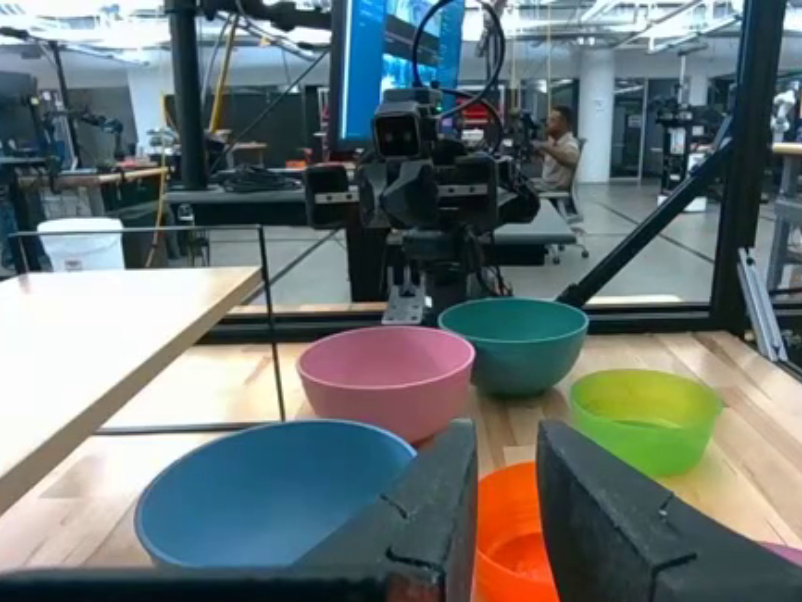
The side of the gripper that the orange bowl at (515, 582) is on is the right.
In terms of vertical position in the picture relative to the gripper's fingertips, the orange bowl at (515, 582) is further down.
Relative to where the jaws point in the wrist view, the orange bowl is 15.7 centimetres down.
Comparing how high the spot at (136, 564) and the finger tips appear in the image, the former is lower.
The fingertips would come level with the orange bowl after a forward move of 13.9 centimetres.
